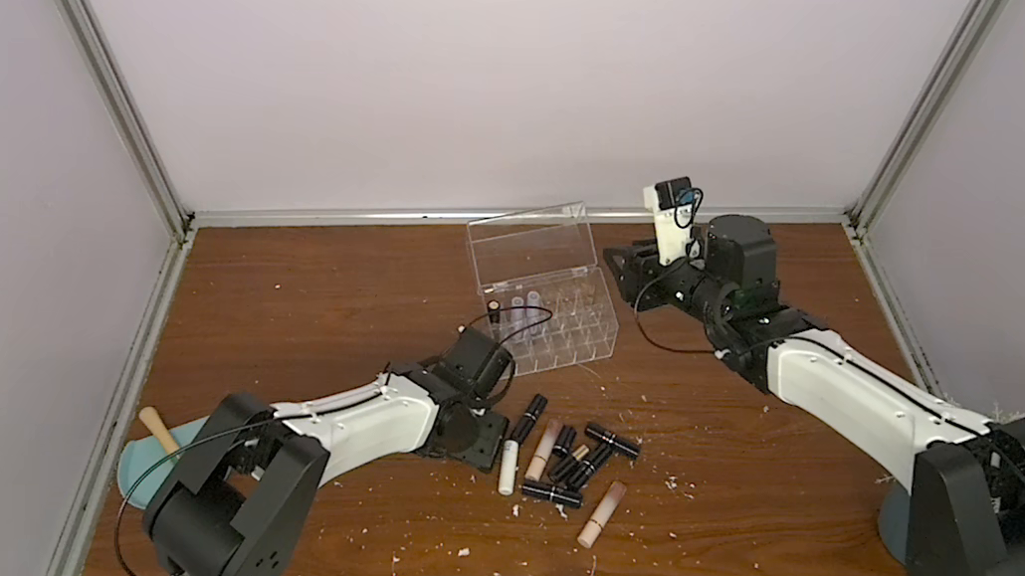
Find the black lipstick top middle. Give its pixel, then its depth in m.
(537, 405), 0.987 m
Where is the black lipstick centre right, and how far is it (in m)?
(576, 480), 0.917 m
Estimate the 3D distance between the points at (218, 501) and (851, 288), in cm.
104.2
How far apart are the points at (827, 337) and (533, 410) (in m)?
0.434
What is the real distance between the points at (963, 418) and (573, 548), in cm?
48.8
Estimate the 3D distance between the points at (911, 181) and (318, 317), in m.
0.970
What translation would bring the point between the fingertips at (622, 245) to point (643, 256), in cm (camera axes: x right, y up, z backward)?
0.2, -1.7, 10.4
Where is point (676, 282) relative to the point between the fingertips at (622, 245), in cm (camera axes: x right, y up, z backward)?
3.5, -4.6, 11.6
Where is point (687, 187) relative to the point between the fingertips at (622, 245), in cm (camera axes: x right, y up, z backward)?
4.6, 5.6, 11.8
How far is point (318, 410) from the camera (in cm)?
57.4
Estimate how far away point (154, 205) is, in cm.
121.8
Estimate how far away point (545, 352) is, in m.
1.044
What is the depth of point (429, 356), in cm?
78.3
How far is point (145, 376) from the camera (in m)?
1.065
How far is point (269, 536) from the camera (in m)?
0.487
